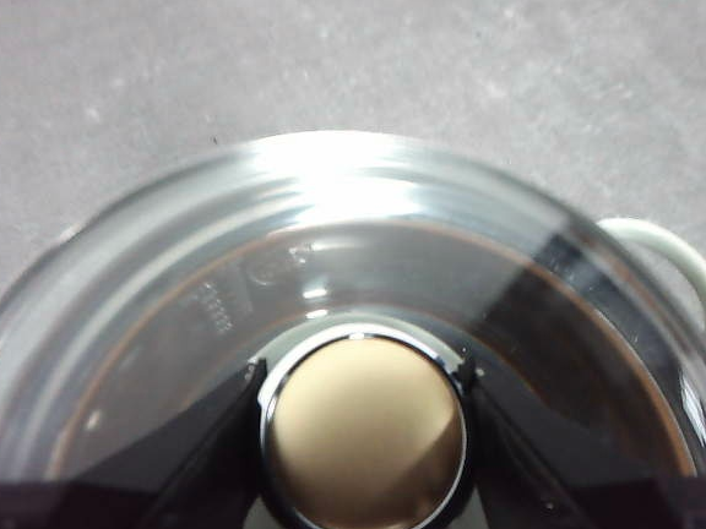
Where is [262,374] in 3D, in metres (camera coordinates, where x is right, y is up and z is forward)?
(-0.019, -0.024, 0.120)

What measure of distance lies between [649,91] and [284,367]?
40.7 cm

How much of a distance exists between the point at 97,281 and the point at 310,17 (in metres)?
0.347

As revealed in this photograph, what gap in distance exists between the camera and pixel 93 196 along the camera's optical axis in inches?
14.42

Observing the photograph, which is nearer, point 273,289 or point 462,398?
point 462,398

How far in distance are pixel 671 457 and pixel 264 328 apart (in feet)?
0.404

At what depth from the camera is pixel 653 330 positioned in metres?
0.161

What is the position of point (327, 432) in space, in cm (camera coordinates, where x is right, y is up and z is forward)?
(-0.5, -3.2, 10.4)

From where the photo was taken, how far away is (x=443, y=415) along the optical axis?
106 mm

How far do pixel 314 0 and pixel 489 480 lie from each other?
43.1cm

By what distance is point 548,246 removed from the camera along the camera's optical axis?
167mm

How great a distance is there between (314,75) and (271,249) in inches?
10.99

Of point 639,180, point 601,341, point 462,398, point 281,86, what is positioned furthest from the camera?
point 281,86

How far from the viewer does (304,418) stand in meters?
0.105

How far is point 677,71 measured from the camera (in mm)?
419

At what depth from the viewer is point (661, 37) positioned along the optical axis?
435 mm

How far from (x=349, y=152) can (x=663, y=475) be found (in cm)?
13.1

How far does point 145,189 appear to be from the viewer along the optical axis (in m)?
0.172

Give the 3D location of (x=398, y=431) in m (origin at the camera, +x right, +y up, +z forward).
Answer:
(0.009, -0.031, 0.105)

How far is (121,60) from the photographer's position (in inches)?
16.48

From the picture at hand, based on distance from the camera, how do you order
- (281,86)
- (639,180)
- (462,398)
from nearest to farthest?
(462,398) < (639,180) < (281,86)

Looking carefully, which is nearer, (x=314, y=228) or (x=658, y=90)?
(x=314, y=228)

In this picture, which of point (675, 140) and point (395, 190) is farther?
point (675, 140)
